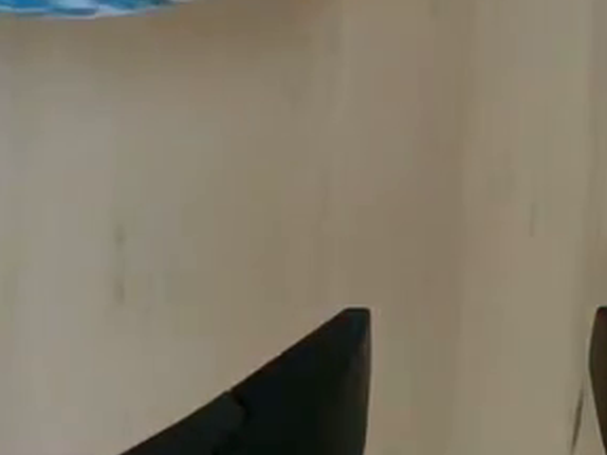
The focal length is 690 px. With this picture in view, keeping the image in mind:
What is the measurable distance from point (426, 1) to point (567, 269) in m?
0.109

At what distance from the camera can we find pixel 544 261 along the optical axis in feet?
0.787

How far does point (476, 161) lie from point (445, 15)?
51 mm

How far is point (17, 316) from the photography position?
0.228m

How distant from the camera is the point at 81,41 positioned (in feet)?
0.732

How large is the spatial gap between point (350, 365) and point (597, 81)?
194mm

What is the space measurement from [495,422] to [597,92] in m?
0.127

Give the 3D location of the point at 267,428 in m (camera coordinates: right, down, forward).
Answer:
(-0.003, 0.019, 0.068)

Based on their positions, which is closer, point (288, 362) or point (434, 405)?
point (288, 362)

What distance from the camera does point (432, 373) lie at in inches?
9.47

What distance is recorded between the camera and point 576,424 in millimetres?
247

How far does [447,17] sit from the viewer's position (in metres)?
0.228

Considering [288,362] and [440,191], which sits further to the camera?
[440,191]

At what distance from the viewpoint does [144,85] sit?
0.225 m

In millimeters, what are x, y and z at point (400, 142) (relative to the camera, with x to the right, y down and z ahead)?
(34, -29, 231)

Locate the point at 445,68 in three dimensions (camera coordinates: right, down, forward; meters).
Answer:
(0.049, -0.055, 0.230)

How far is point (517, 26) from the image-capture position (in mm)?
230

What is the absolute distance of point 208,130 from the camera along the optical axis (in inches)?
8.95

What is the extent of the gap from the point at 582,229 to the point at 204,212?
13.4cm

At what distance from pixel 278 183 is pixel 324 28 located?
53mm
